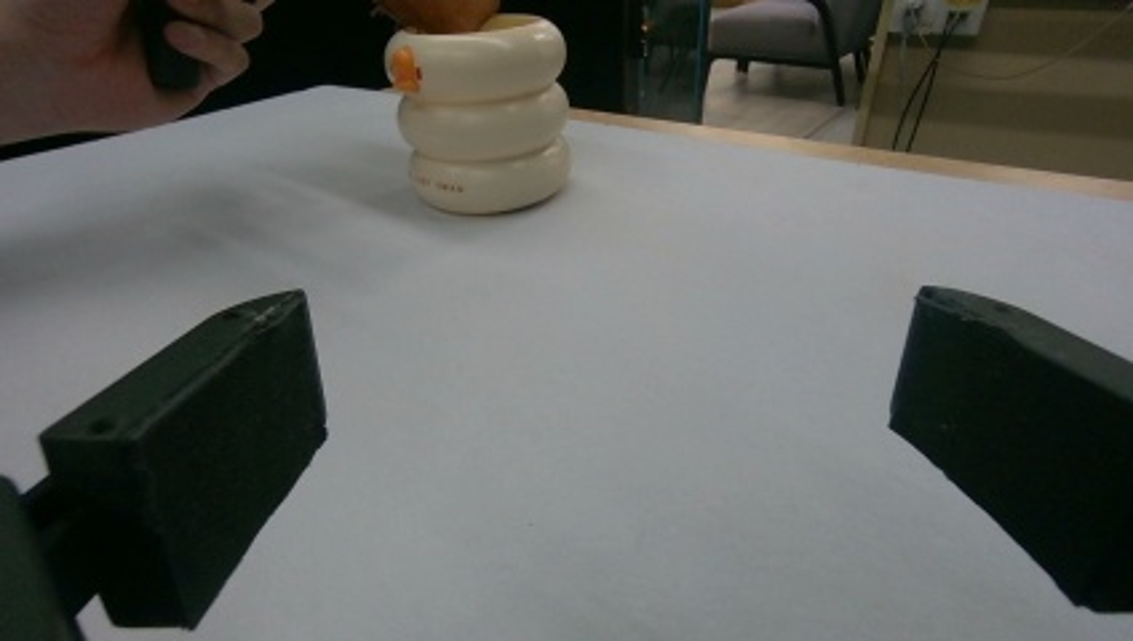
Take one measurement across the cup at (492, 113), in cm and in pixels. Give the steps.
Physical size: about 9.8 cm
Edges: (396, 118), (567, 110)
Size in the image = sqrt((567 - 396)^2 + (118 - 110)^2) = 171 px
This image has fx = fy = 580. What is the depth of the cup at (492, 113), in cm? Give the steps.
Distance from the camera = focal length * physical size / size in the image = 580 * 9.8 / 171 = 33.2 cm
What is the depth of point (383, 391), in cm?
22.1
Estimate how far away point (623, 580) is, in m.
0.152
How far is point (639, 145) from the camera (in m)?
0.450
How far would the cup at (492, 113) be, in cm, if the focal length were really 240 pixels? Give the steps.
Distance from the camera = focal length * physical size / size in the image = 240 * 9.8 / 171 = 13.8 cm
